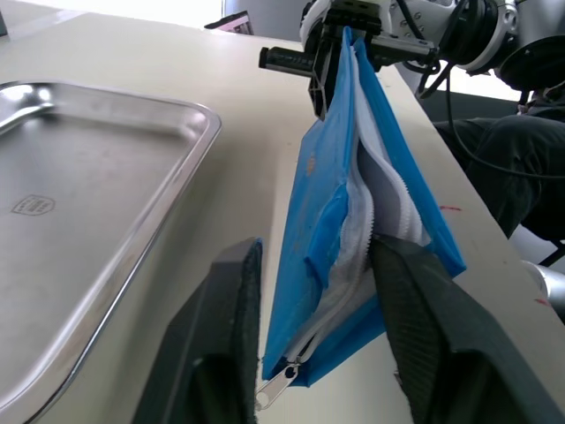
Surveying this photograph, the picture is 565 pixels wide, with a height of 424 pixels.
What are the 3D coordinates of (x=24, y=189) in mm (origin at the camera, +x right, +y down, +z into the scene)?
(-191, -15, 252)

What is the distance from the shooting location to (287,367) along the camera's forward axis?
0.108 metres

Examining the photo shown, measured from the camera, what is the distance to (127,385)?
15.3cm

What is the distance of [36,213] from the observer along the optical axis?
234mm

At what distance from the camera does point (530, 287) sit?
229 millimetres

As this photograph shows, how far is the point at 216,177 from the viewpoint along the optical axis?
28.2 centimetres

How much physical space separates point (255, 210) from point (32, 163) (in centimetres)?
18.7

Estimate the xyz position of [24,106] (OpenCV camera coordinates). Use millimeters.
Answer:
(-244, -97, 322)

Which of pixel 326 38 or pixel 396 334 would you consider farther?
pixel 326 38

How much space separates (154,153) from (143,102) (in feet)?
0.225

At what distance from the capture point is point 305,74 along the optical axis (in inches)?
9.87

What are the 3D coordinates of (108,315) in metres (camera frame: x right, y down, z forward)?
(-0.083, 0.050, 0.162)

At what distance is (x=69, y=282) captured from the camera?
19.3 centimetres

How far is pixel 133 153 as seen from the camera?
0.983 feet

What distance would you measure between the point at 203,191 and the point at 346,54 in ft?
0.498

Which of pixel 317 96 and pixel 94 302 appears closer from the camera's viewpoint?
pixel 94 302

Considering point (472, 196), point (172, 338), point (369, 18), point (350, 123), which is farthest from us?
point (472, 196)

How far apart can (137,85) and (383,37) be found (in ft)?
0.989

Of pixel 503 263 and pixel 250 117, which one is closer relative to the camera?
pixel 503 263

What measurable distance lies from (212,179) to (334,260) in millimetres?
207

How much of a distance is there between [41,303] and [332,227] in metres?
0.176

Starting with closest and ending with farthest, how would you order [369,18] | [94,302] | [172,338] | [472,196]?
1. [172,338]
2. [94,302]
3. [369,18]
4. [472,196]

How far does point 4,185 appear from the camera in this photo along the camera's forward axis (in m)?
0.253
